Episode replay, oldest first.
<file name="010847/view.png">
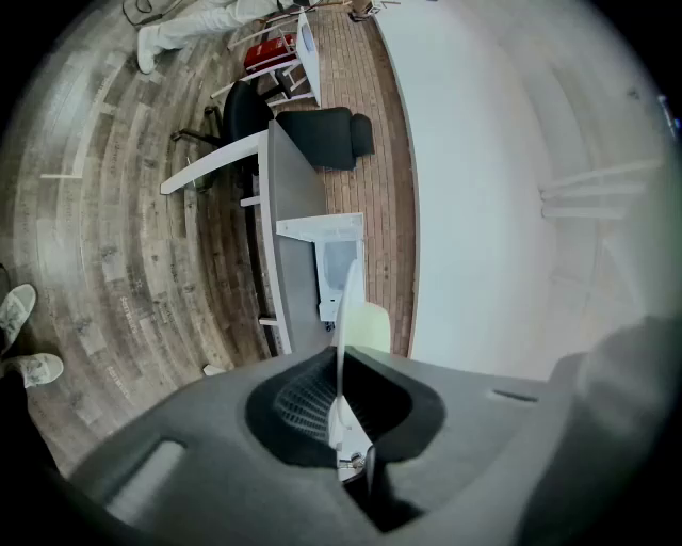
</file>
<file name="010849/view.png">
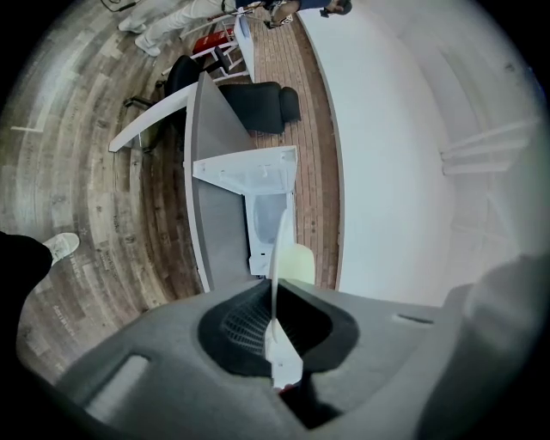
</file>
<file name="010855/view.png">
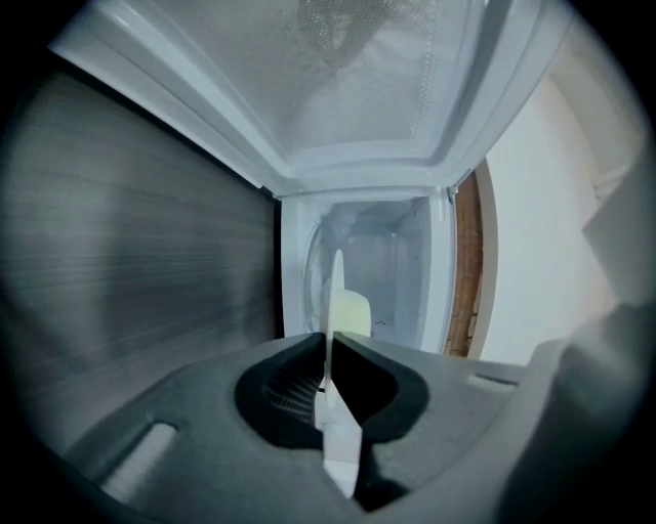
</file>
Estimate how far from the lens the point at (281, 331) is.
about 0.250 m
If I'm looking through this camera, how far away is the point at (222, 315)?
about 0.143 m
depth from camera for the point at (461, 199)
about 0.553 m
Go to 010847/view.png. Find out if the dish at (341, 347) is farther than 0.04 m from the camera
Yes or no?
yes
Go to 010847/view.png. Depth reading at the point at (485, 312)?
about 1.123 m
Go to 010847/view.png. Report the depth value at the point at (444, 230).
about 1.035 m
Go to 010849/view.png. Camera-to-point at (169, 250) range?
about 0.899 m
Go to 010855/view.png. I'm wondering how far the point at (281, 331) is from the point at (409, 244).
about 0.315 m
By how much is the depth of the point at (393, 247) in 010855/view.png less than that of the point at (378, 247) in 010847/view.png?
0.811 m
